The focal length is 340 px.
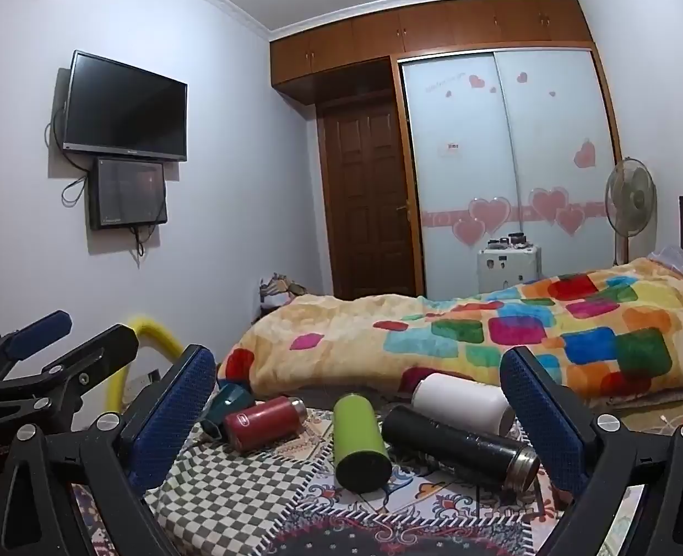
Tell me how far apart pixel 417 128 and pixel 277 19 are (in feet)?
4.797

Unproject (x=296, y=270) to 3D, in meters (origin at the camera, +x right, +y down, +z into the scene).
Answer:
(-0.372, -0.065, 2.814)

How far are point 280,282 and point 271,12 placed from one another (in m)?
2.068

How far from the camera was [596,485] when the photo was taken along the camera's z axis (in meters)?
0.045

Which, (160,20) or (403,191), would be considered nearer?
(160,20)

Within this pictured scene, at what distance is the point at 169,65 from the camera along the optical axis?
4.693 feet

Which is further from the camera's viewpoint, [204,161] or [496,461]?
[204,161]

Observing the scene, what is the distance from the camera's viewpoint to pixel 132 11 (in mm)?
1084

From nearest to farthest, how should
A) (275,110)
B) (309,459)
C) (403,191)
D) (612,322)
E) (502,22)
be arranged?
1. (309,459)
2. (612,322)
3. (502,22)
4. (275,110)
5. (403,191)

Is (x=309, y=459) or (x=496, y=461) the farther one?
(x=309, y=459)

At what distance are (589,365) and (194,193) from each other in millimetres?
1894

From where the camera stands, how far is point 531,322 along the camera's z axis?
34.00 inches

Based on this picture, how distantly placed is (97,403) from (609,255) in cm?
299.6

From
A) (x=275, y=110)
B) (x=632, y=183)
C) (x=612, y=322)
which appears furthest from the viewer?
(x=275, y=110)

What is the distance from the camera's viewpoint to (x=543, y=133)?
1.838 m

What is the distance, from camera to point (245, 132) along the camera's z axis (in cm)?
216.7

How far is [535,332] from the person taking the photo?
0.810 metres

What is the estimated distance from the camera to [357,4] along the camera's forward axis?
199.0 cm

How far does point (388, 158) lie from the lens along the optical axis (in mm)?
2874

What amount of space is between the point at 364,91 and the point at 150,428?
3.200 m

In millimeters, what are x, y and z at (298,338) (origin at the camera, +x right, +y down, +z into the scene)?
(-121, 172, 949)

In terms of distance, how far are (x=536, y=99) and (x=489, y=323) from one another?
1.846 meters

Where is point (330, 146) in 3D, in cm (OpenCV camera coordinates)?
(-10.9, -123.0, 305.2)
